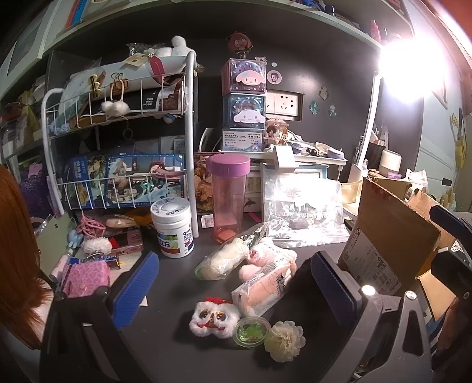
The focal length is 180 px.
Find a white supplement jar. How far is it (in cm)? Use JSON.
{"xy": [173, 227], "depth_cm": 27.9}
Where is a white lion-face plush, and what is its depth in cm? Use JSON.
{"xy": [212, 320], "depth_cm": 18.2}
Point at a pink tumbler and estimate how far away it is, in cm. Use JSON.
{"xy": [227, 197], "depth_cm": 31.0}
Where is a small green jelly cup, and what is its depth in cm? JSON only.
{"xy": [251, 331], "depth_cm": 17.3}
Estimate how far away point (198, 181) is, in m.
0.42
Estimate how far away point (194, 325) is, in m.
0.18
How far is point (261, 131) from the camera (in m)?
0.40
